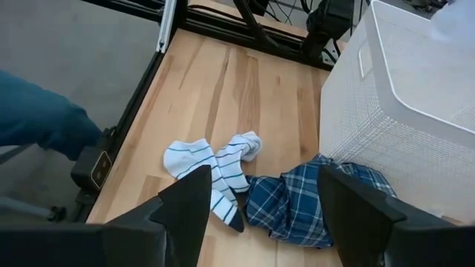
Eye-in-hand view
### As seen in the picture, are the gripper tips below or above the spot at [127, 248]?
Above

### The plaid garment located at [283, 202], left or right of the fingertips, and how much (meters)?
0.048 meters right

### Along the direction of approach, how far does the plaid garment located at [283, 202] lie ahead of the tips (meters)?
Approximately 0.183 meters

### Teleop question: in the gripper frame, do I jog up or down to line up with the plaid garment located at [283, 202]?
Down

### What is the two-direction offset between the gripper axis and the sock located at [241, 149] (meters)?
0.009 meters left, 0.098 meters down

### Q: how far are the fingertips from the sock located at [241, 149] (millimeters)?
Approximately 268 millimeters

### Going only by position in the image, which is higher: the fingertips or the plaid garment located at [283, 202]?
The fingertips

